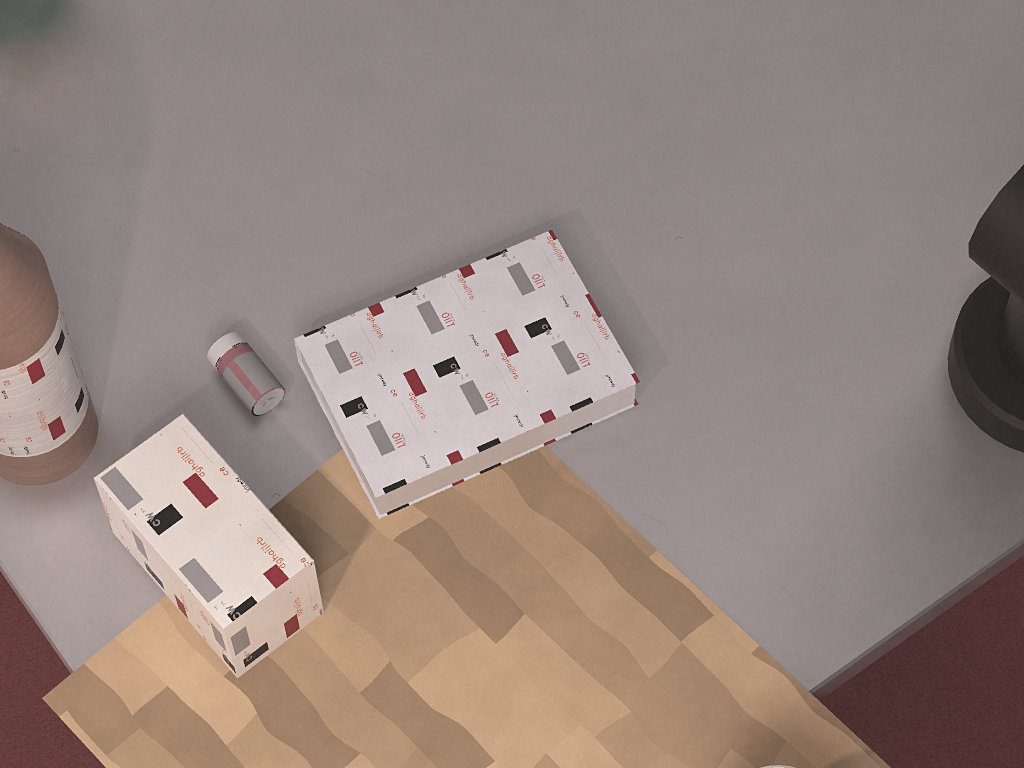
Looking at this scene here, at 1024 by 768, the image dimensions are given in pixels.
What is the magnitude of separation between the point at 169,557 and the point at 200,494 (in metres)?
0.043

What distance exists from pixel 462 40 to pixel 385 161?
0.110 metres

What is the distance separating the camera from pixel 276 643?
1.538m

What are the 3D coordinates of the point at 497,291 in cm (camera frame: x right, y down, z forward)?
(-0.9, -5.8, 162.3)

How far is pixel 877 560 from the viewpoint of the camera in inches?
61.76

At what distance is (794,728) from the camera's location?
4.979ft

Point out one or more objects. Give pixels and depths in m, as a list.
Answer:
- book (466,373): 1.596 m
- battery (246,373): 1.605 m

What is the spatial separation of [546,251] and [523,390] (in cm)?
10.1

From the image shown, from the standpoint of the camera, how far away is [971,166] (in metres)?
1.702

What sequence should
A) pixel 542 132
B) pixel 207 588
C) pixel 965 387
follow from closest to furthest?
1. pixel 207 588
2. pixel 965 387
3. pixel 542 132

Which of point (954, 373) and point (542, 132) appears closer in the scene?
point (954, 373)

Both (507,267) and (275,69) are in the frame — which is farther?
(275,69)

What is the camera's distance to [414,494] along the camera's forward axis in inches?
62.28

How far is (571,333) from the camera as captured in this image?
160.9cm

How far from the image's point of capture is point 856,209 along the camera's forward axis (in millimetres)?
1687

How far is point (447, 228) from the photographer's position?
168.3 cm

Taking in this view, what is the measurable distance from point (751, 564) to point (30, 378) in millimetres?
447

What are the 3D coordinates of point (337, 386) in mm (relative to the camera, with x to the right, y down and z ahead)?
(-108, 2, 1593)
